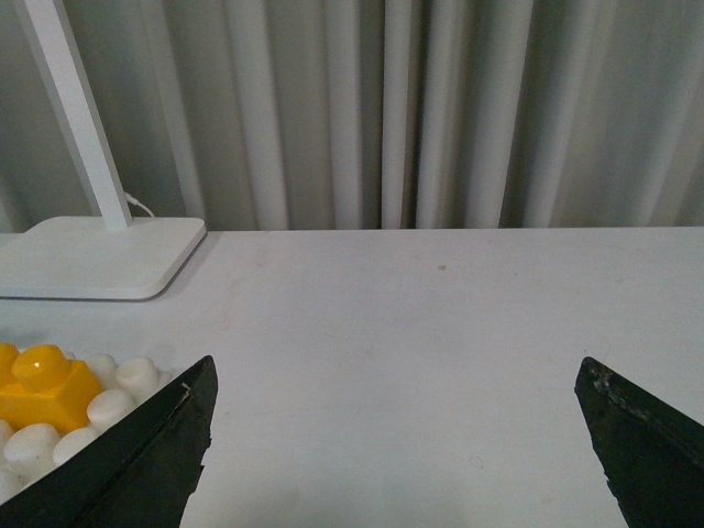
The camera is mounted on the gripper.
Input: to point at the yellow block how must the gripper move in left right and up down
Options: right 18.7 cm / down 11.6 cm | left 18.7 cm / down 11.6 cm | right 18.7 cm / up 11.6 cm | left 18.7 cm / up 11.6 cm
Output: left 18.7 cm / down 11.6 cm
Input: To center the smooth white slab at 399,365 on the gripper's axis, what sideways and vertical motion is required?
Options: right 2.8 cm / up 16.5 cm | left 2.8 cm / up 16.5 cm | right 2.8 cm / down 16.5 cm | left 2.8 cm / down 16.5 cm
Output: right 2.8 cm / down 16.5 cm
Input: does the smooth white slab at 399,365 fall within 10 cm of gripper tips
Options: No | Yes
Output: No
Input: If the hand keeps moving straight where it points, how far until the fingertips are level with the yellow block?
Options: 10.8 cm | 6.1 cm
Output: 10.8 cm
